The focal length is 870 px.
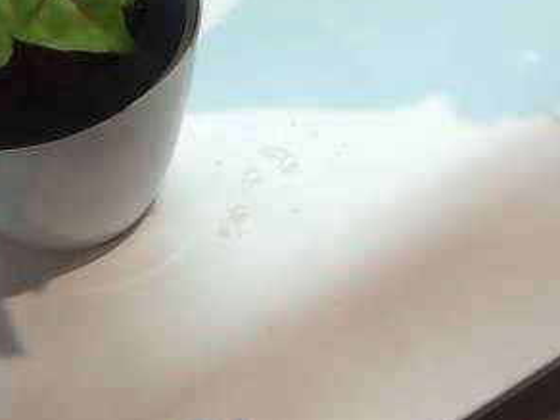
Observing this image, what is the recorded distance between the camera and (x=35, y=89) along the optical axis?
31.4cm

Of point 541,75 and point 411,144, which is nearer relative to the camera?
point 411,144

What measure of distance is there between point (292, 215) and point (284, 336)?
0.065 m

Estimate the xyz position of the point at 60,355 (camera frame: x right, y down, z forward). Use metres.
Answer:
(-0.097, 0.064, 0.399)

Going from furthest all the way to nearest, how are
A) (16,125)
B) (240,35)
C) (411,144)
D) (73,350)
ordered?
(240,35) > (411,144) > (73,350) > (16,125)

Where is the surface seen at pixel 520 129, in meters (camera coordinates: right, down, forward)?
(0.137, -0.046, 0.489)

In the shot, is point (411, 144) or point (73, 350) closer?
point (73, 350)

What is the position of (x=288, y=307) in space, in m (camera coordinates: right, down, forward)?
(0.004, 0.046, 0.420)

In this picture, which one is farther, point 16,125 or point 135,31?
point 135,31

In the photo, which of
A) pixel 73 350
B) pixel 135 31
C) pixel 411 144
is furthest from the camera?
pixel 411 144

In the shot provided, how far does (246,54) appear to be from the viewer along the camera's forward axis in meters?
0.502

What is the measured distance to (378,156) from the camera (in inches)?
18.53

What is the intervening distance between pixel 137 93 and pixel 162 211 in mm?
130

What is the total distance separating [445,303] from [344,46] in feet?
0.558

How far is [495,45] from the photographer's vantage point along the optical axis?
1.715 ft

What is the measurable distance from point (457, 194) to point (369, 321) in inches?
3.55

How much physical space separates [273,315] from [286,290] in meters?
0.014

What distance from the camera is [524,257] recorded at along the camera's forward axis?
44.5 cm

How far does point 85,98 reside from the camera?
0.316 m

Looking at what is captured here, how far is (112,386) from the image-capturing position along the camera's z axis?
0.394m

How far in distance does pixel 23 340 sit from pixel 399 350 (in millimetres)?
170

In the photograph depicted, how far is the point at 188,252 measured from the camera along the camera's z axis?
1.412ft

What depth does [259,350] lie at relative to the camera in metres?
0.408
